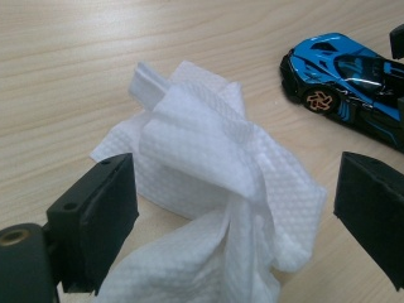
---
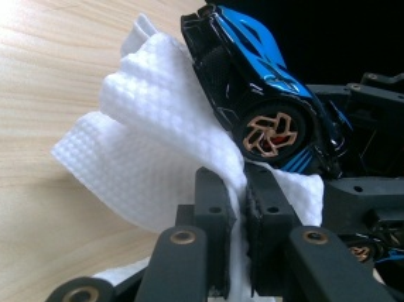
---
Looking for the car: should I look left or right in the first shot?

right

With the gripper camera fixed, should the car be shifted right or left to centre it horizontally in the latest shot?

left

